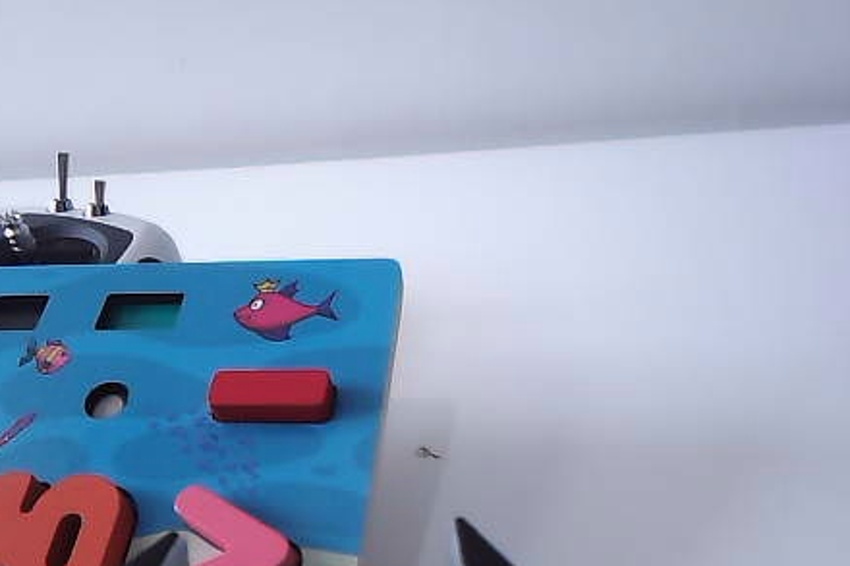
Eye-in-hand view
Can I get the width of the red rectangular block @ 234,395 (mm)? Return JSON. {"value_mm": 14}
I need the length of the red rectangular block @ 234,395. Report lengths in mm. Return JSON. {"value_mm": 33}
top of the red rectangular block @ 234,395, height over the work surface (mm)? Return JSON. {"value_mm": 61}
